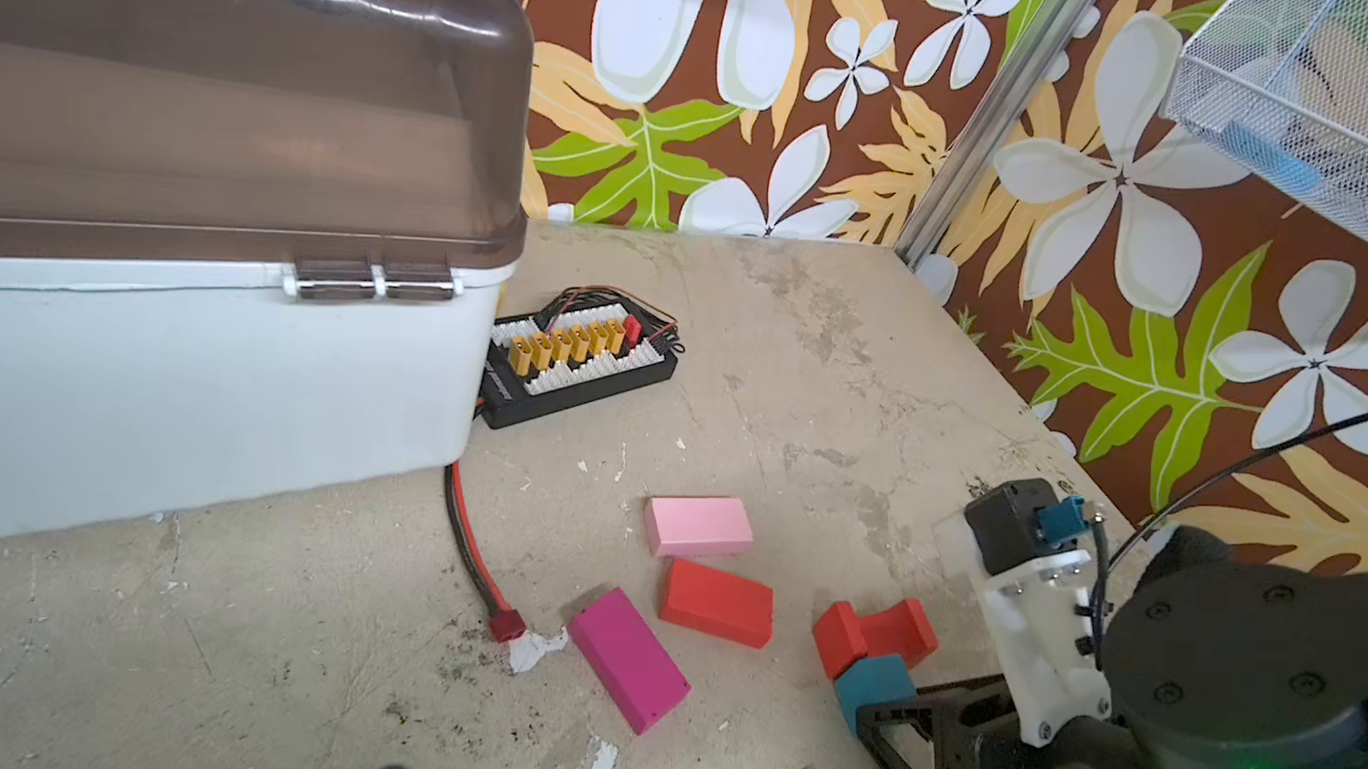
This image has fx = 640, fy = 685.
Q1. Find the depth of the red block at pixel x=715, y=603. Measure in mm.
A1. 344 mm

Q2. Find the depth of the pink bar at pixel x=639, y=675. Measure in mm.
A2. 302 mm

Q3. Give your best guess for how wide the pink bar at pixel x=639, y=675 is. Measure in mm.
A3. 31 mm

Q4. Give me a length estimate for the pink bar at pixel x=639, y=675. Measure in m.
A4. 0.059 m

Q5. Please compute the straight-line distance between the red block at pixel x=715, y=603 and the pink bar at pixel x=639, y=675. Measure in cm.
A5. 5.8 cm

